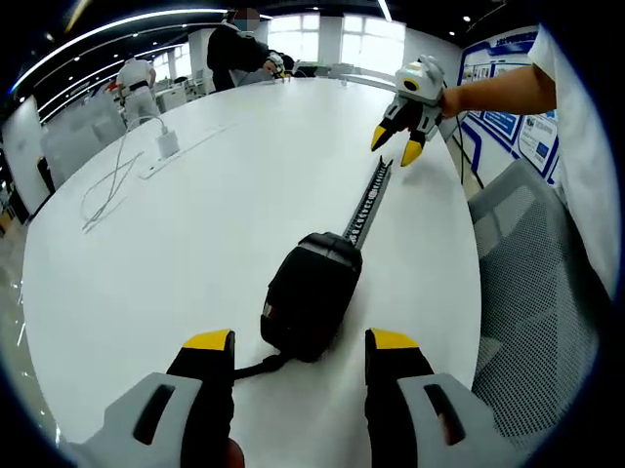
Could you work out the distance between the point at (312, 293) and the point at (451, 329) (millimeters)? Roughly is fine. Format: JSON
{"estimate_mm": 172}
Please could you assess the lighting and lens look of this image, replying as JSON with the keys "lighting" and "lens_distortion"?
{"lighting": "bright, with a strongly lit white surface", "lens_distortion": "strong fisheye curve with dark corners"}
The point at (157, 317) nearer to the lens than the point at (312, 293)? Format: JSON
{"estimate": false}
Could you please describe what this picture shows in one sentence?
A wide-angle view from a gripper shows a black tape measure with its blade pulled out on a white table, with another yellow-tipped gripper held near the end of the blade and people in the office-like room behind.
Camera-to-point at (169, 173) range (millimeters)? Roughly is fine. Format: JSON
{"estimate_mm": 318}
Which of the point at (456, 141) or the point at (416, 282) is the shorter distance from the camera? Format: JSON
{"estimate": "point at (416, 282)"}
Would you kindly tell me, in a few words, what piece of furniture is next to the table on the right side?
A grey mesh chair
